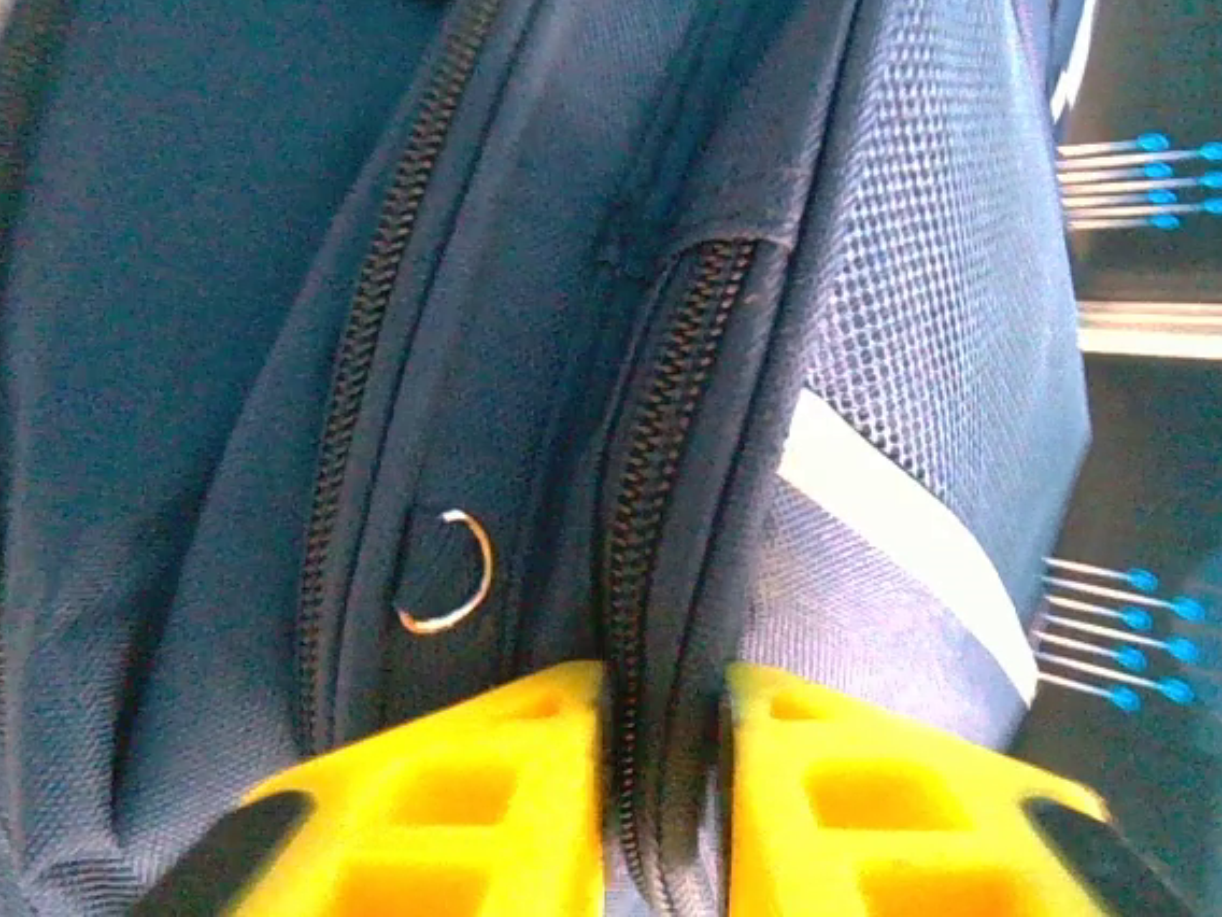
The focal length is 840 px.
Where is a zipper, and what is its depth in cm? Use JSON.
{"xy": [661, 422], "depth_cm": 8.3}
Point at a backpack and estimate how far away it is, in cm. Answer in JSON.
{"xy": [498, 283], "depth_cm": 9.0}
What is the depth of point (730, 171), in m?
0.088
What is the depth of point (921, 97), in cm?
9.7
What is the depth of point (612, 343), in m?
0.093
